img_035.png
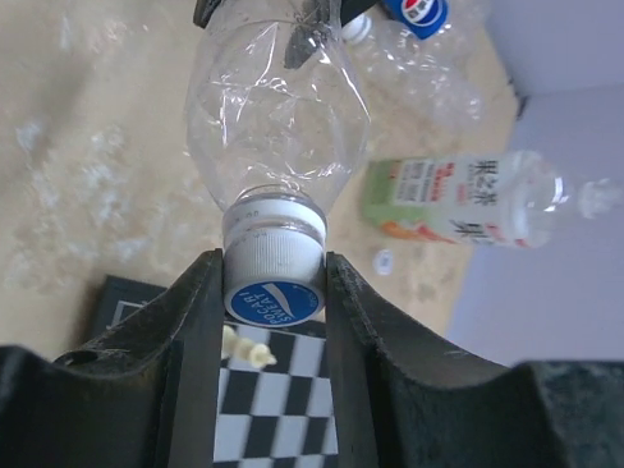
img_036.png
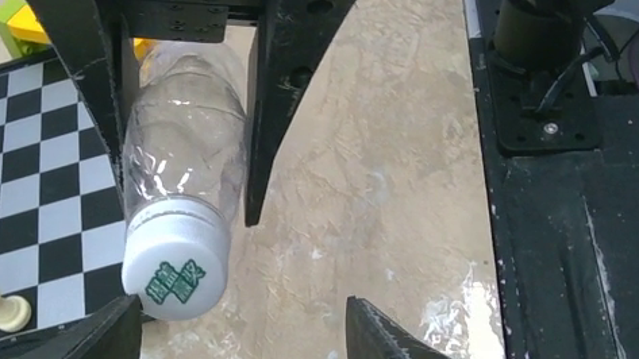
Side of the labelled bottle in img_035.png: right.
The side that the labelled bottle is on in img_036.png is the left.
